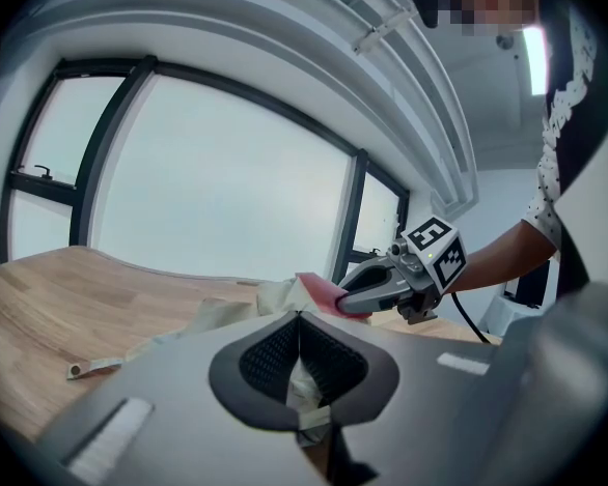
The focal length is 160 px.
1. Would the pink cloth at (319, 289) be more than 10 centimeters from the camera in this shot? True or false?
True.
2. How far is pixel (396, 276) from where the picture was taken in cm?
20.9 centimeters.
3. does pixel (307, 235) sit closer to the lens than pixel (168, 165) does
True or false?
False.
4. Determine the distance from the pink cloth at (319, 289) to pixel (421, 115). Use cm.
135.3 centimeters.
